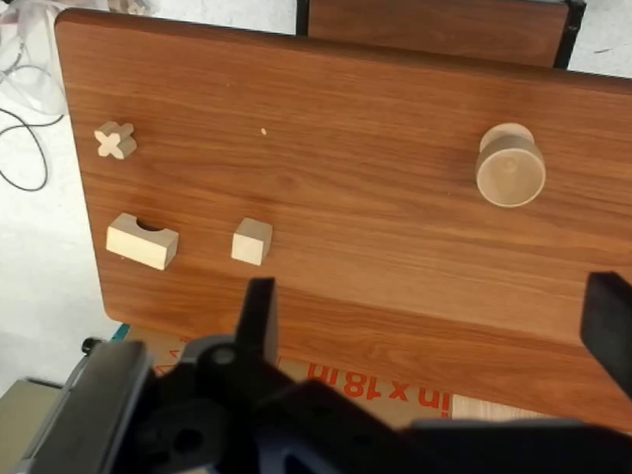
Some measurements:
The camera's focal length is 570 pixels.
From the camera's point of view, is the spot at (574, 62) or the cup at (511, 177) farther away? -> spot at (574, 62)
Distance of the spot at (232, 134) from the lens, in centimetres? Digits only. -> 51
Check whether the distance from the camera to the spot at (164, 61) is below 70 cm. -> yes
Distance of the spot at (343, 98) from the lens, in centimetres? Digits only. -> 46
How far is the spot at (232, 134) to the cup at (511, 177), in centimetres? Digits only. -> 25
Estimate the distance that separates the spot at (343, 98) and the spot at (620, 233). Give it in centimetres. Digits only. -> 25
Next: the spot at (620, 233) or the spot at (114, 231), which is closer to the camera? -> spot at (620, 233)
